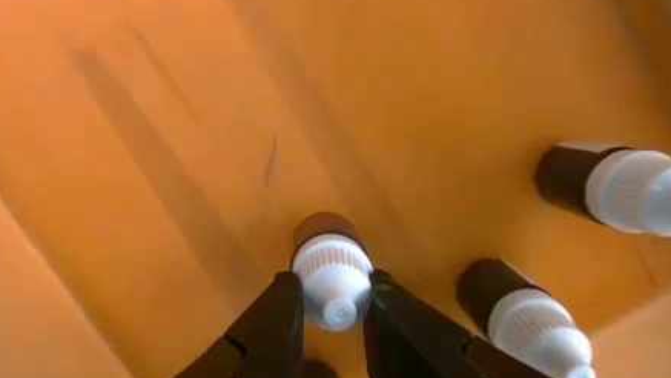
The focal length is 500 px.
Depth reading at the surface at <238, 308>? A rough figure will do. Its depth is about 14 cm.
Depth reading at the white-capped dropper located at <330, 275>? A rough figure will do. Its depth is about 10 cm.
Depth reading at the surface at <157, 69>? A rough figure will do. Its depth is about 13 cm.
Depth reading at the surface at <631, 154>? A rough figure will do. Its depth is about 11 cm.
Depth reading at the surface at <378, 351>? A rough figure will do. Its depth is about 9 cm.
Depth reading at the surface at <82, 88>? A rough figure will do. Its depth is about 13 cm.
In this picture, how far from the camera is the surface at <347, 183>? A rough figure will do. 14 cm from the camera.
